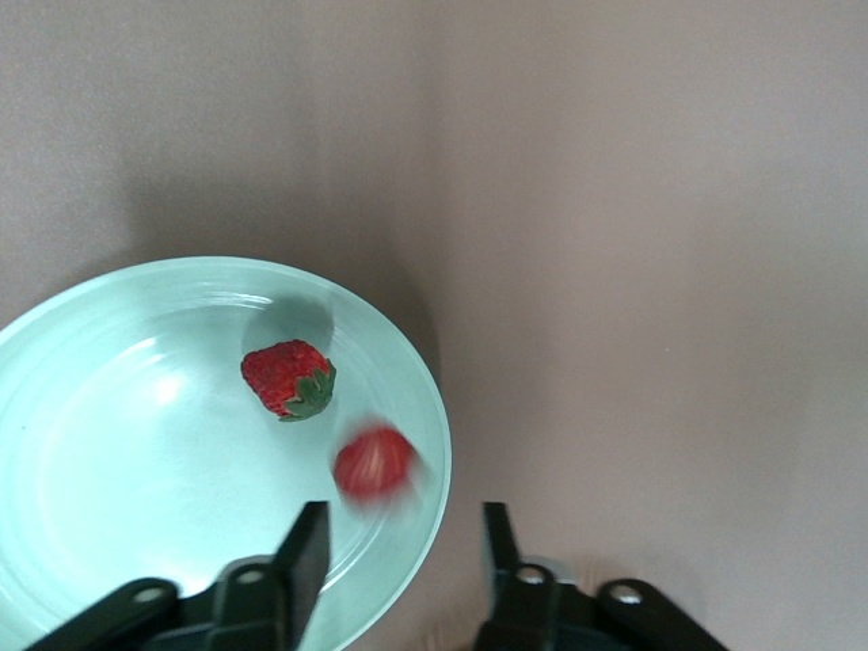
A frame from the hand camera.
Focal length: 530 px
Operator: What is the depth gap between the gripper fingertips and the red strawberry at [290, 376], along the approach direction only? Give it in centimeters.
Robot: 4.7 centimeters
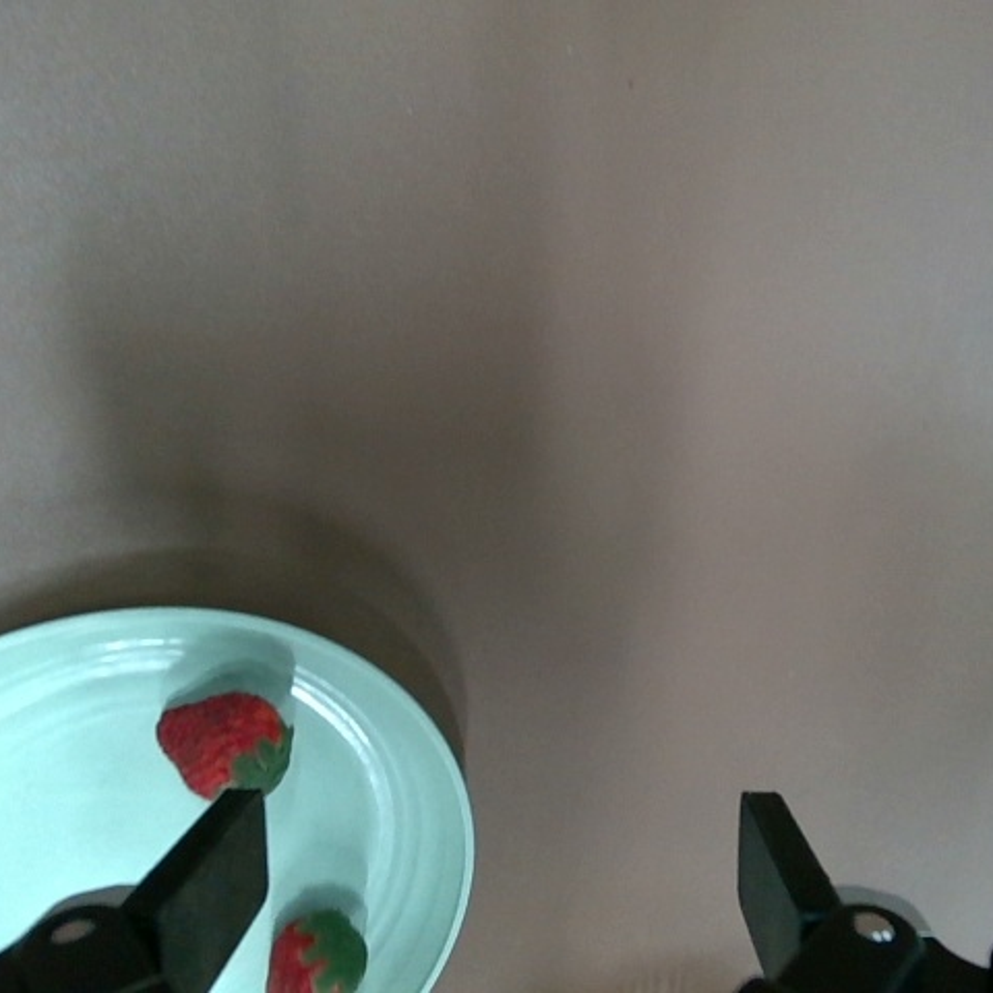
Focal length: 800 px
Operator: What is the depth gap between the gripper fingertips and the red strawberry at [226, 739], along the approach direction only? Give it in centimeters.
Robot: 6.5 centimeters
